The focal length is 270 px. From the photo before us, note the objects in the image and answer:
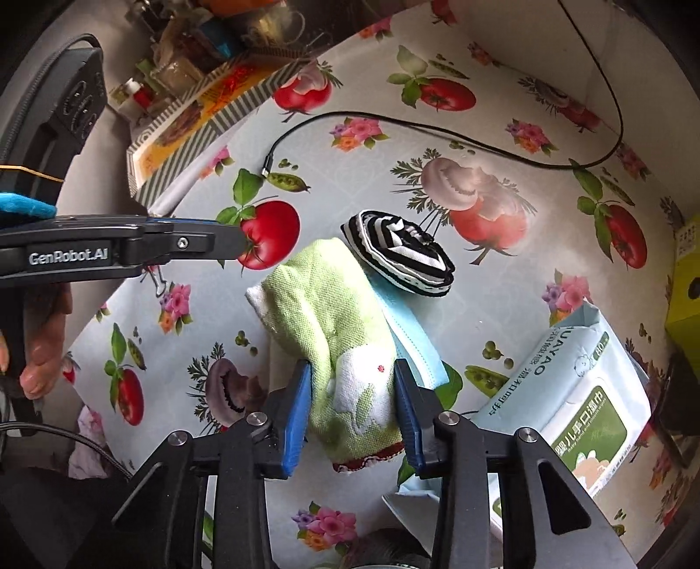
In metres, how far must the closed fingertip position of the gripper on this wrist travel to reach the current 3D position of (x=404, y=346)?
0.03

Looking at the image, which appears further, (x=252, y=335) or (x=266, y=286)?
(x=252, y=335)

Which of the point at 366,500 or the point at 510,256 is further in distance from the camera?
the point at 510,256

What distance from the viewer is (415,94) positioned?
236mm

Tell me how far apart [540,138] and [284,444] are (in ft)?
1.08

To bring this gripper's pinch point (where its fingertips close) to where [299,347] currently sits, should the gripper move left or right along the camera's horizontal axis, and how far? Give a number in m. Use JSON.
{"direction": "left", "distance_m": 0.025}

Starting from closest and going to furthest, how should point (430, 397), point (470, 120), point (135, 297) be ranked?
point (430, 397) < point (470, 120) < point (135, 297)

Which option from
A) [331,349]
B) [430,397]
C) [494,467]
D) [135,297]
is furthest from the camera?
[135,297]

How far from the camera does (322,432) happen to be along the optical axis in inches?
4.41

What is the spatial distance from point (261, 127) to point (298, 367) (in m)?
0.27

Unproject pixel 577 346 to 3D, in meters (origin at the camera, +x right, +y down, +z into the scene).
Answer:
(0.120, 0.026, 0.103)

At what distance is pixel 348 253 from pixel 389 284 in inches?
1.71

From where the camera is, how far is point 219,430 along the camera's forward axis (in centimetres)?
19.1

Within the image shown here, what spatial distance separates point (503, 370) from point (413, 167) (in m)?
0.18

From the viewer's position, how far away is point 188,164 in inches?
11.73

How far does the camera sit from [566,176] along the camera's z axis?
17.8 centimetres

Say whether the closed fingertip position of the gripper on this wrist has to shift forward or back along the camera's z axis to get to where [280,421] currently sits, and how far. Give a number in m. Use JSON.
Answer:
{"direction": "back", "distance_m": 0.050}

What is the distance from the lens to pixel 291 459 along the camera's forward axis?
70 millimetres

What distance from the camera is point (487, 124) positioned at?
0.686ft

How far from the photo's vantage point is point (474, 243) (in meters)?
0.18

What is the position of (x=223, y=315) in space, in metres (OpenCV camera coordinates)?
(-0.109, 0.016, 0.216)

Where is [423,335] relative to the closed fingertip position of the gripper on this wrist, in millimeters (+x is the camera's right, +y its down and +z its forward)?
(45, -13, 33)

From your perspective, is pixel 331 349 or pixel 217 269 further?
pixel 217 269

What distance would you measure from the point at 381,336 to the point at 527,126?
11.09 inches

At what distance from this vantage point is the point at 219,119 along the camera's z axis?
0.28 meters

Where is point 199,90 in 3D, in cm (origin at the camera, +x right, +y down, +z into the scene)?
(-30.5, -41.9, 36.0)

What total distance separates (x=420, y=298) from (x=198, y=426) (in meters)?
0.22
